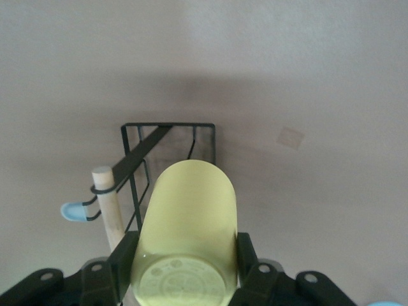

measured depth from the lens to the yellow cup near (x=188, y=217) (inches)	5.4
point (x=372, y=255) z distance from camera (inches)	14.6
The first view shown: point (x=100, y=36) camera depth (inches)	12.1
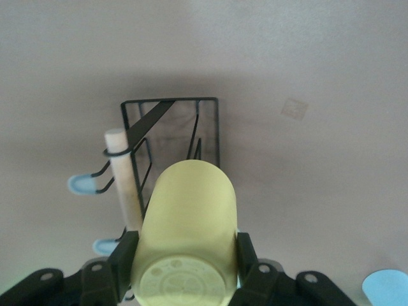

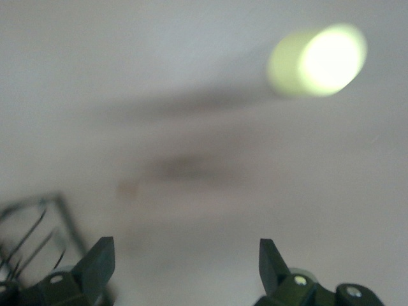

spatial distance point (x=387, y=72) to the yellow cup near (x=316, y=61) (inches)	6.0
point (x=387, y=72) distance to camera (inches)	12.1
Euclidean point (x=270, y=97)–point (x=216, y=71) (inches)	3.0
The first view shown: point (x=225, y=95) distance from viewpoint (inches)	12.3
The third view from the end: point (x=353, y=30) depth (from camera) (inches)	10.5
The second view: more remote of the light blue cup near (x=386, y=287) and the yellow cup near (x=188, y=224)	light blue cup
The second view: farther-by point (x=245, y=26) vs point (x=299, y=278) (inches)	7.1
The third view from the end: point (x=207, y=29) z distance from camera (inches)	11.3
